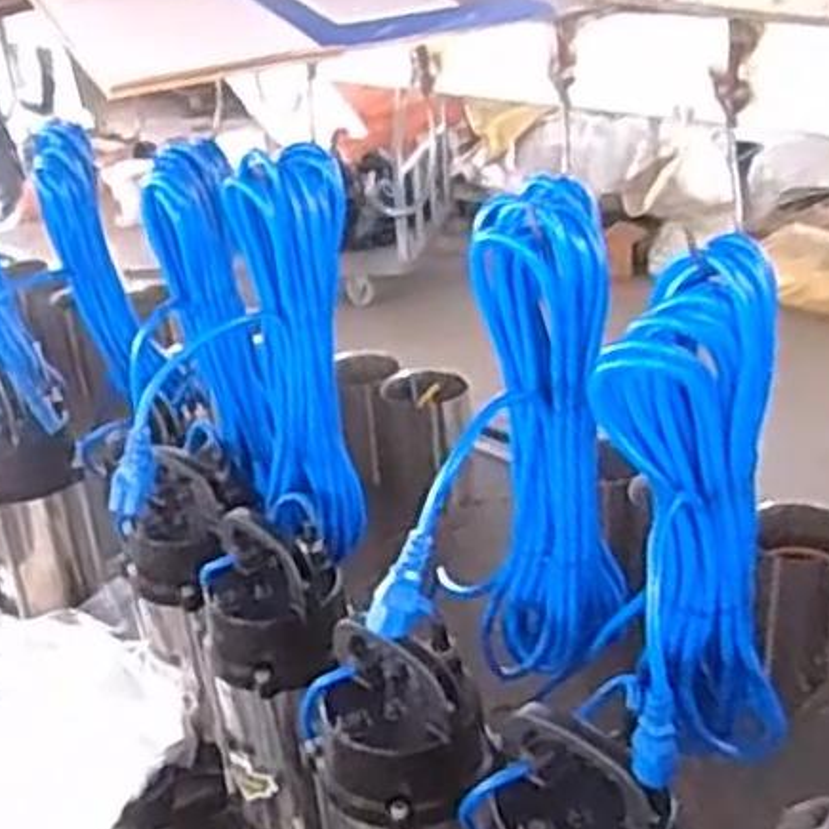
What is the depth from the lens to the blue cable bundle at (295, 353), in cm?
96.8
